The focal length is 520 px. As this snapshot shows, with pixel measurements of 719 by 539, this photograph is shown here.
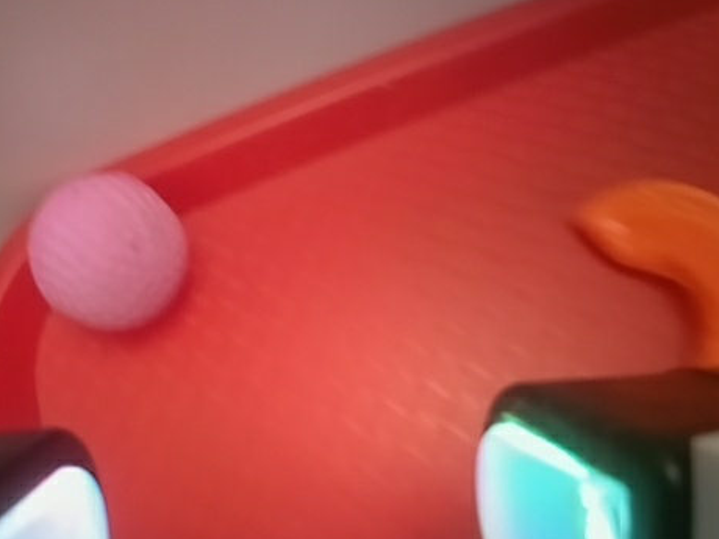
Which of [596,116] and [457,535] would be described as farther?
[596,116]

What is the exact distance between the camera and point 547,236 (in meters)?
0.15

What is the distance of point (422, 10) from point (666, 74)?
0.270 ft

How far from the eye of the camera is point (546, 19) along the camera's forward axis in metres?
0.17

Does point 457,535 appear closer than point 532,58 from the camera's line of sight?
Yes

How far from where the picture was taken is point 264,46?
15.0 centimetres

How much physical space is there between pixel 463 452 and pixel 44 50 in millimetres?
149

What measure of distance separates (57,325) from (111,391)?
0.03 meters

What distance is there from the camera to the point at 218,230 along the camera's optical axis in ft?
0.51

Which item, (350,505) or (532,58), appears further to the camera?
(532,58)

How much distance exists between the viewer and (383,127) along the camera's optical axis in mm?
166

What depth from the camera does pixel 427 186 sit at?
0.16 meters

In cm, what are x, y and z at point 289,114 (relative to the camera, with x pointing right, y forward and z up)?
(-2.1, 15.8, 4.8)

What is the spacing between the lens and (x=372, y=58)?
6.51 inches

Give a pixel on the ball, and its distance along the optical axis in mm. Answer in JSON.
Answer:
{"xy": [110, 249], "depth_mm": 125}

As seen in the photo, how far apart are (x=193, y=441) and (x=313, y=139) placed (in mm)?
96

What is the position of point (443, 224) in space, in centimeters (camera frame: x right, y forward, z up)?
(2.4, 15.3, 1.3)

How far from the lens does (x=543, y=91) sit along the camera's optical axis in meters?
0.17
